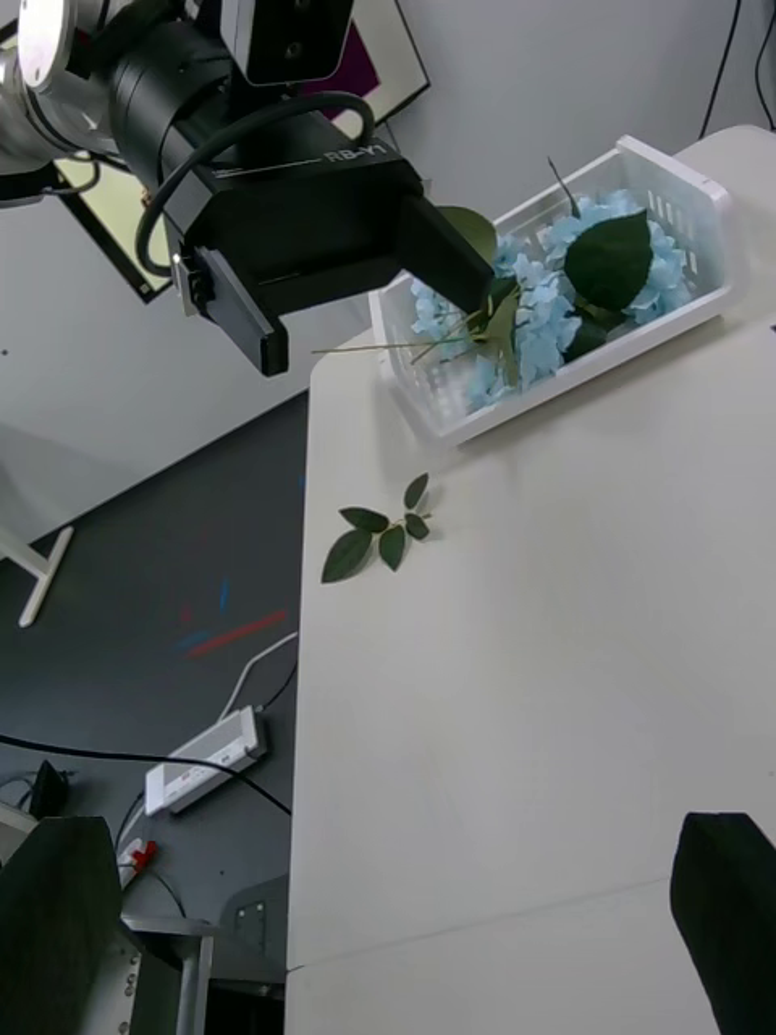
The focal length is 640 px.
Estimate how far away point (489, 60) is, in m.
2.10
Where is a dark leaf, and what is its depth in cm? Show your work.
Location: (613, 264)
Edge pixels: (569, 276), (652, 255)
Size in pixels = √((652 − 569)² + (276 − 255)²) = 86 px
Real size ≈ 8.1 cm
Depth = focal length × real size / size in pixels = 640 × 8.1 / 86 = 60.3 cm
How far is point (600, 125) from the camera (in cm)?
225.2
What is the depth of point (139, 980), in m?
0.58
